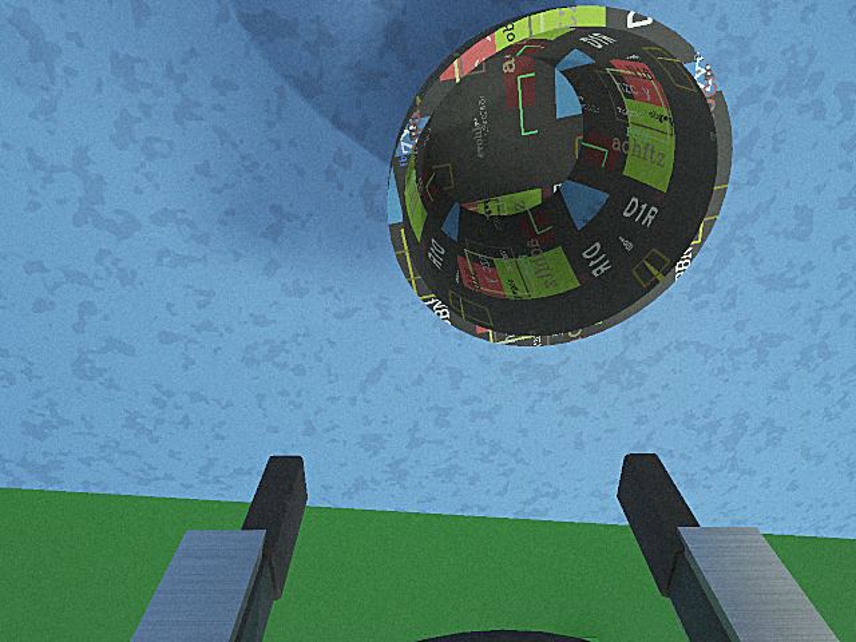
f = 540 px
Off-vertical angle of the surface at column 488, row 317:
4 degrees
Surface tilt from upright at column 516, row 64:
90 degrees
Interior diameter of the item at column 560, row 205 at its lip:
86 millimetres
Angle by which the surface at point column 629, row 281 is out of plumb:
5 degrees
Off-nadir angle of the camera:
34 degrees
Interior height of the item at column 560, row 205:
64 millimetres
